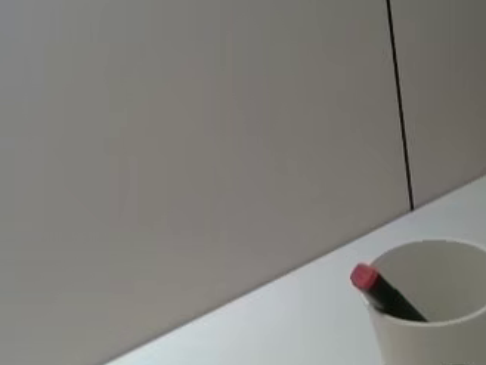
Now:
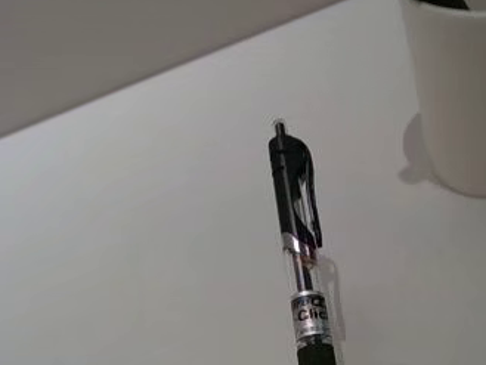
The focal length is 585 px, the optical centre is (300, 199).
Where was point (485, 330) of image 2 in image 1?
out of view
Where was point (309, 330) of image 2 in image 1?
out of view
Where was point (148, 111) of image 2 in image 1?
out of view
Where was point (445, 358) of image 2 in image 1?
out of view
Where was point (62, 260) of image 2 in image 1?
out of view
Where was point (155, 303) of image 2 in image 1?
out of view
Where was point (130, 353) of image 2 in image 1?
out of view
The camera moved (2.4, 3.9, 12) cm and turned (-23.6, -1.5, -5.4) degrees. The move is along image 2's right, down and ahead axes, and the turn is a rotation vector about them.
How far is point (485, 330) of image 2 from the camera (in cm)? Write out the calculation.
In image 1: out of view, so can't triangulate
Depth ≈ 25.9 cm
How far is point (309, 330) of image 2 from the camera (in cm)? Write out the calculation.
In image 1: out of view, so can't triangulate
Depth ≈ 17.0 cm
